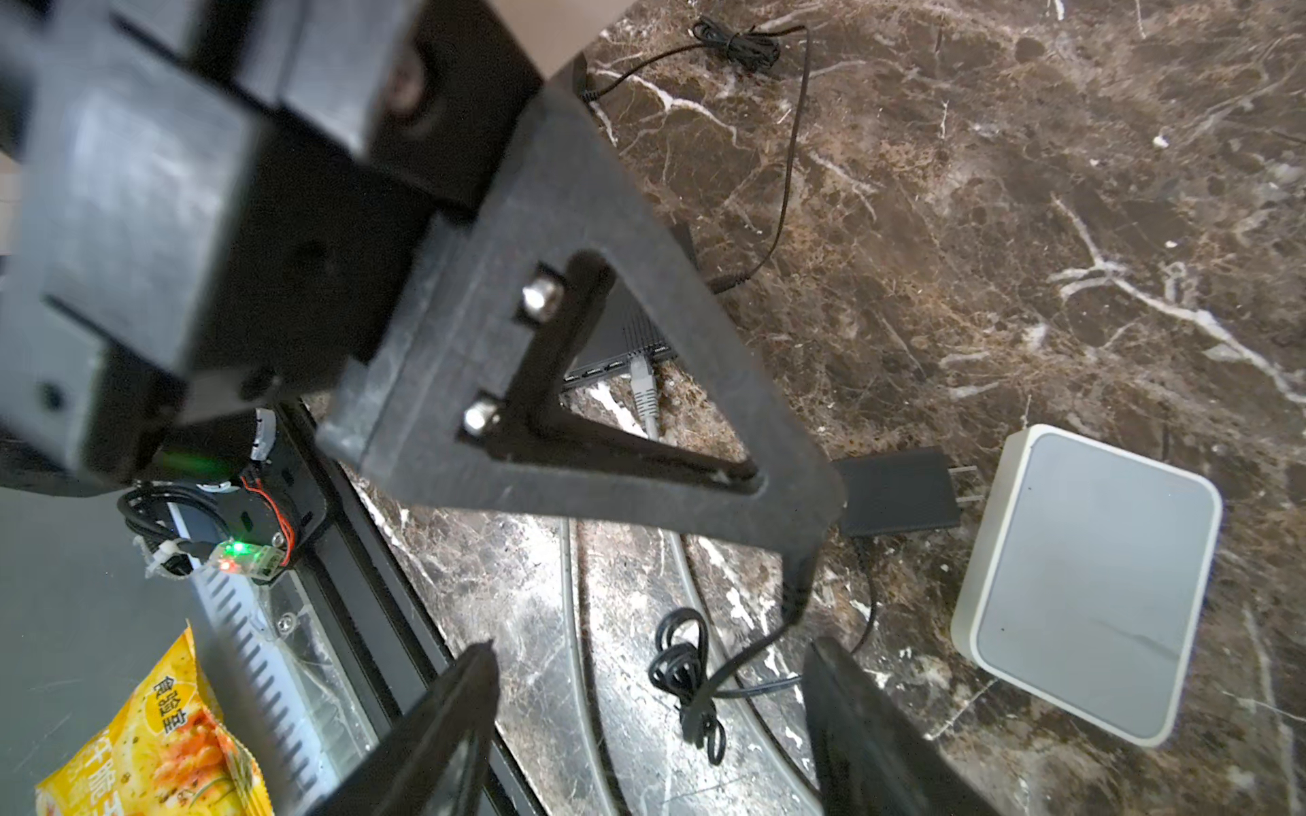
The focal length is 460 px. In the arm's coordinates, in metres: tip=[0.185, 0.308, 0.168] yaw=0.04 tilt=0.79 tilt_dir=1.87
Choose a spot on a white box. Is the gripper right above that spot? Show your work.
White box: pixel (1099, 528)
Going straight down, the gripper lands at: (723, 594)
Gap right in the image ≈ 0.159 m
Gap up in the image ≈ 0.028 m
Image right, in the arm's axes = (cos(yaw), sin(yaw)) = (cos(0.04), sin(0.04)) = (0.999, 0.040)
Image up, in the arm's axes = (-sin(yaw), cos(yaw)) = (-0.040, 0.999)
Move = gap right × image right + gap up × image up = 0.159 × (0.999, 0.040) + 0.028 × (-0.040, 0.999) = (0.158, 0.034) m
New position = tip + move = (0.185, 0.308) + (0.158, 0.034) = (0.343, 0.342) m
Length of the move = √(0.158² + 0.034²) = 0.162 m
Lined up (within 0.02 m)? 0.162 ≥ 0.02, so no
